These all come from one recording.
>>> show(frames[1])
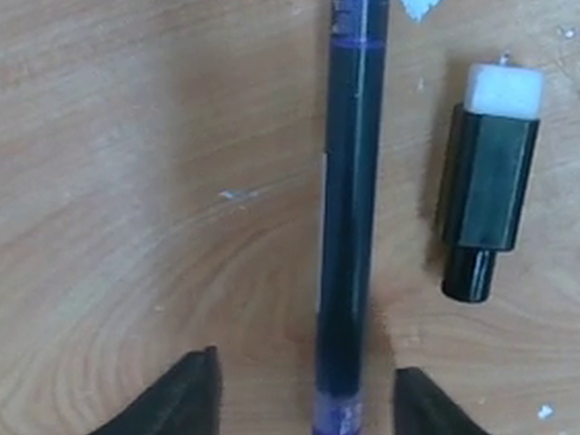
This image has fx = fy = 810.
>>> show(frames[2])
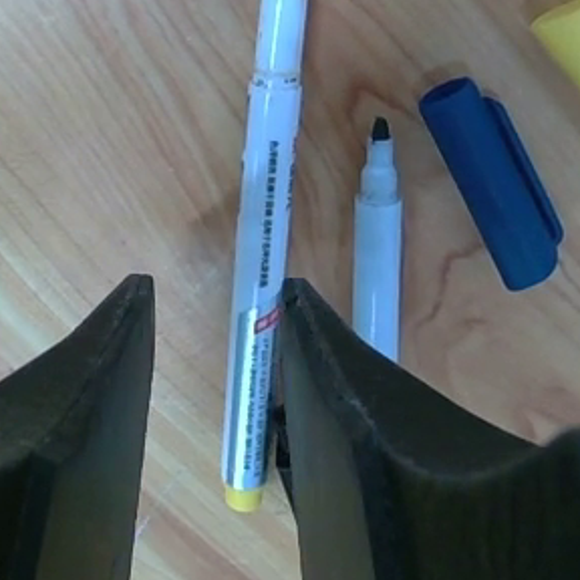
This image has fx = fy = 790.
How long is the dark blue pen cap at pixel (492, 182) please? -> approx. 4.2 cm
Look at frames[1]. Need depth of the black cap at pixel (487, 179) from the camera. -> approx. 13.6 cm
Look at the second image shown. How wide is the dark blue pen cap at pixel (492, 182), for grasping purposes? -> approx. 1.5 cm
